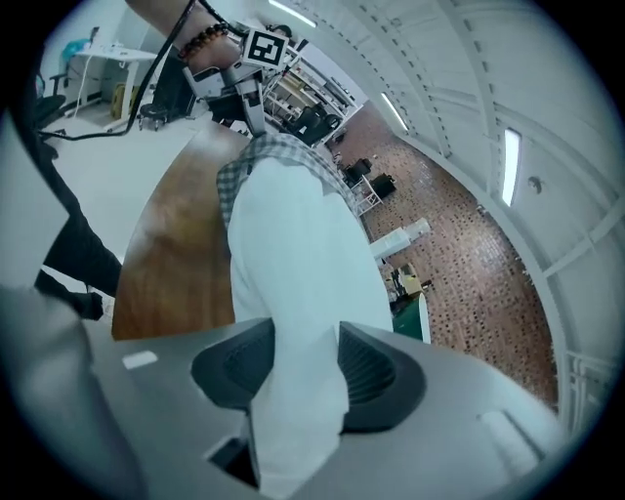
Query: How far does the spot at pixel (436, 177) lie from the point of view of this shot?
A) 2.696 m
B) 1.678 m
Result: A)
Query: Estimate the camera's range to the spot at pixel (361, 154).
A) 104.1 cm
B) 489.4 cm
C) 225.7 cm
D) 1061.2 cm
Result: B)
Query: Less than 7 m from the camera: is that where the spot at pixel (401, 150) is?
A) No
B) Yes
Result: B)
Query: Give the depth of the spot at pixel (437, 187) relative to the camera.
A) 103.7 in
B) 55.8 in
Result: A)
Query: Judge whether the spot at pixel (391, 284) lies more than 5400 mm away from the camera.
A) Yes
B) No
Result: B)
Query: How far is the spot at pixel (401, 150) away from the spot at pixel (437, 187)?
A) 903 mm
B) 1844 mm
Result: B)
